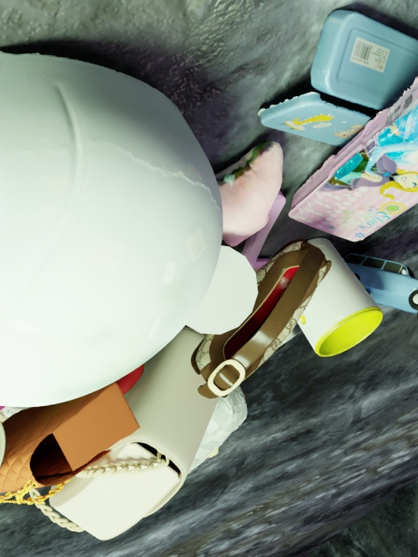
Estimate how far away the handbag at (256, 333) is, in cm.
63.5
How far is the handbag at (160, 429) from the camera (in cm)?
73.0
